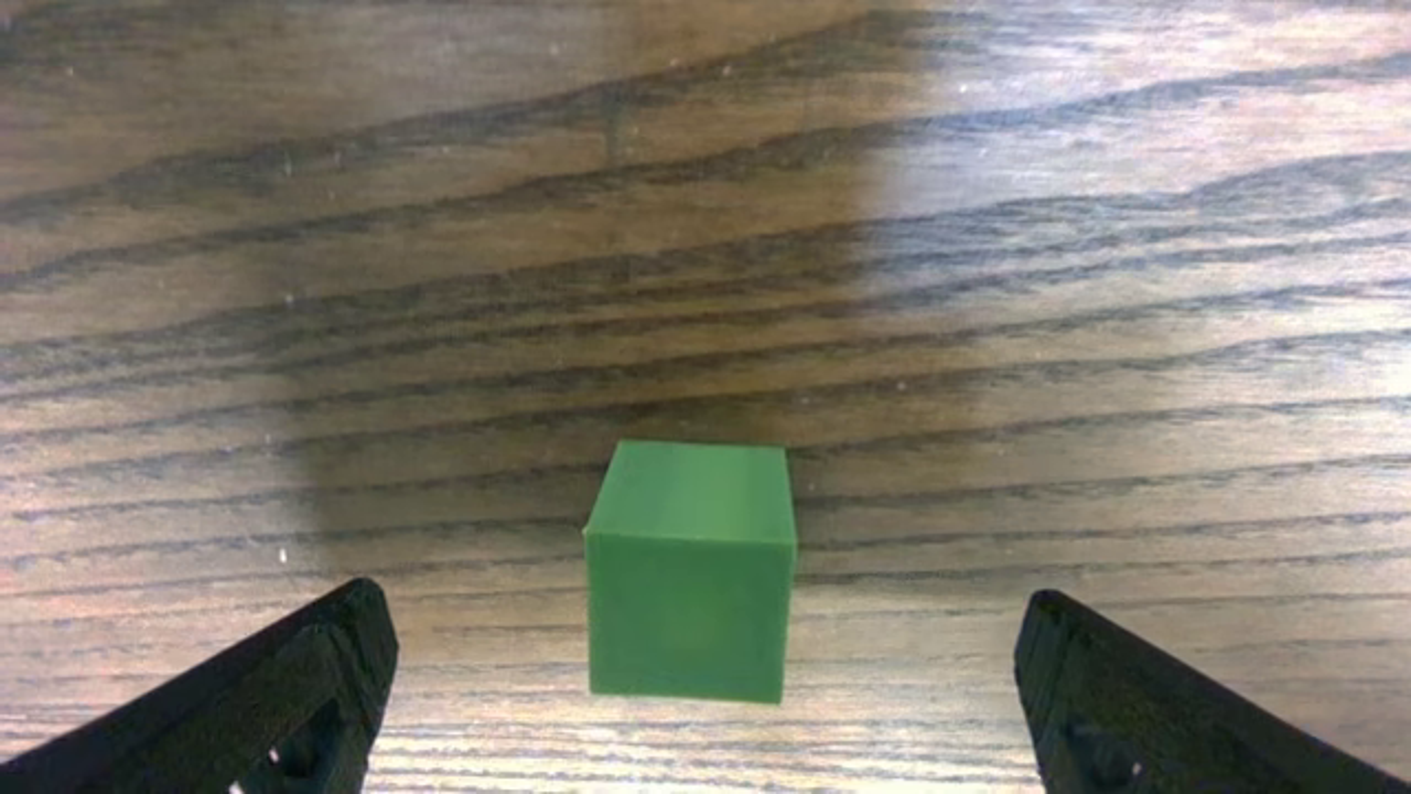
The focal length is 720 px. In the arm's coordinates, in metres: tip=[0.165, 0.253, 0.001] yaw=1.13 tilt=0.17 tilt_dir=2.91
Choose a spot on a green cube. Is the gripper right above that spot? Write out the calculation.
Green cube: pixel (688, 572)
Going straight down, the gripper lands at: (704, 626)
Gap right in the image ~ -0.002 m
Gap up in the image ~ 0.013 m
Image right, in the arm's axes = (cos(yaw), sin(yaw)) = (cos(1.13), sin(1.13)) = (0.427, 0.904)
Image up, in the arm's axes = (-sin(yaw), cos(yaw)) = (-0.904, 0.427)
Move = gap right * image right + gap up * image up = -0.002 * (0.427, 0.904) + 0.013 * (-0.904, 0.427) = (-0.013, 0.004) m
Goal = tip + move = (0.165, 0.253) + (-0.013, 0.004) = (0.152, 0.257) m
Distance to move = sqrt((-0.013)**2 + 0.004**2) = 0.014 m
Lined up (within 0.02 m)? 0.014 < 0.02, so yes
